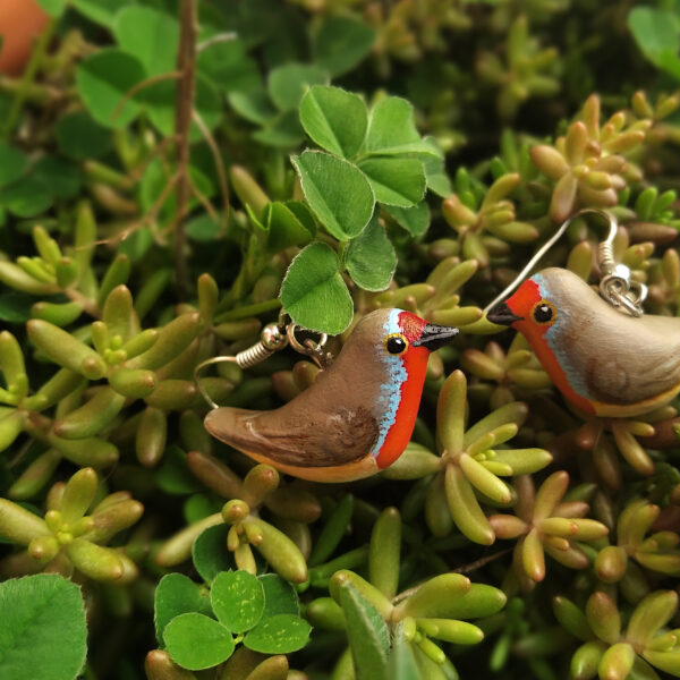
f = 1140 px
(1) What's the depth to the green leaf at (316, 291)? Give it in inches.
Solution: about 4.3 in
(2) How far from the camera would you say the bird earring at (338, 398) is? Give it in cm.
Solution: about 10.6 cm
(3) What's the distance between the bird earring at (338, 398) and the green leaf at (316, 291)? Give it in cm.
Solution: about 1.0 cm
